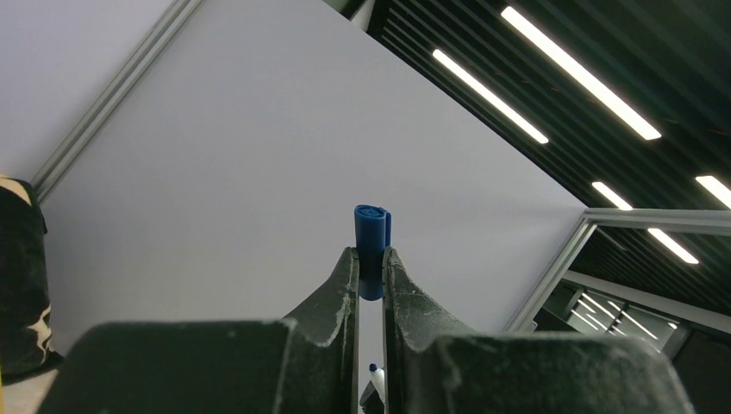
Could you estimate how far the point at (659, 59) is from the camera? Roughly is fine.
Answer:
1.80 m
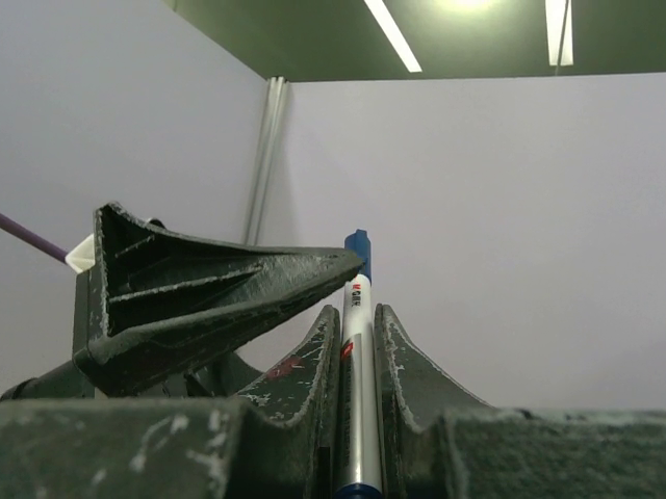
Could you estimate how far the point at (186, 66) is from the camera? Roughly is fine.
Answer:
0.82 m
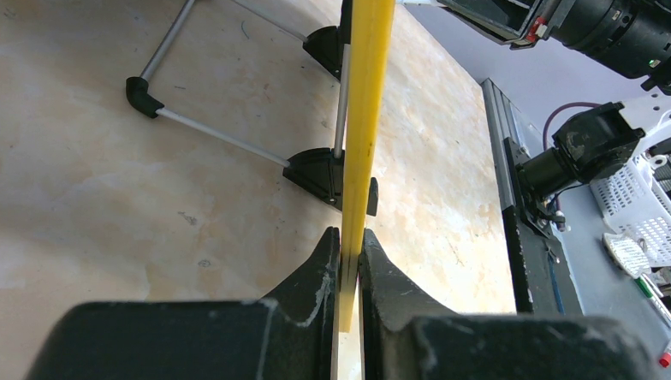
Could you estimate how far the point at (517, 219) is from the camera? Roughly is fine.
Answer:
0.48 m
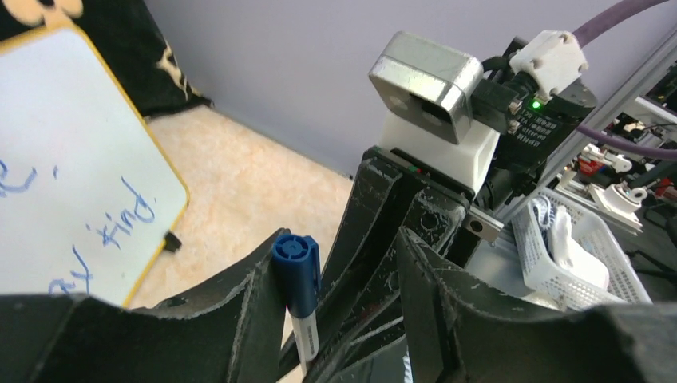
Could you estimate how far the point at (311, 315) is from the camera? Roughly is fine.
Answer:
0.13 m
